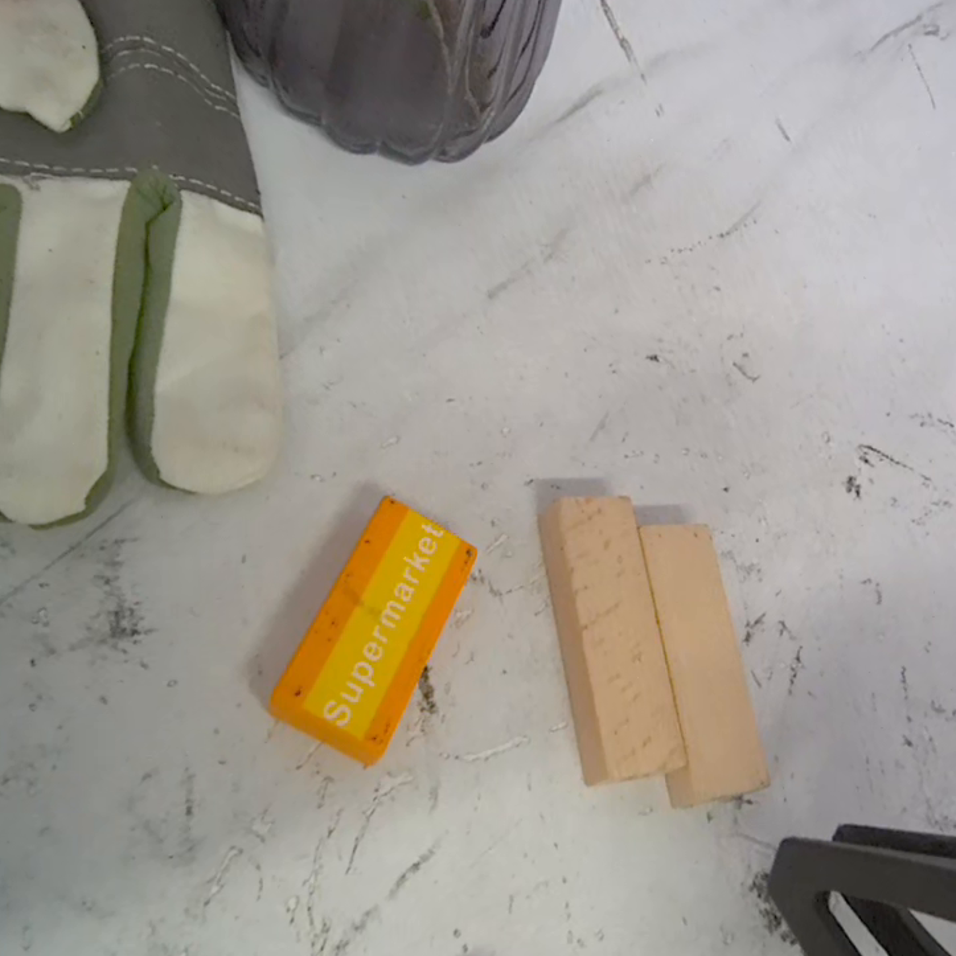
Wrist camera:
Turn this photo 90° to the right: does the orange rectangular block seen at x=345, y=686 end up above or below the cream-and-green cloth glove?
Below

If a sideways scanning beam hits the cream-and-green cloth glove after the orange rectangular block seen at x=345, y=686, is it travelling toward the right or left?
Left

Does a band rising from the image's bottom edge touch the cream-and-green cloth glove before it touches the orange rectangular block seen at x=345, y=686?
No

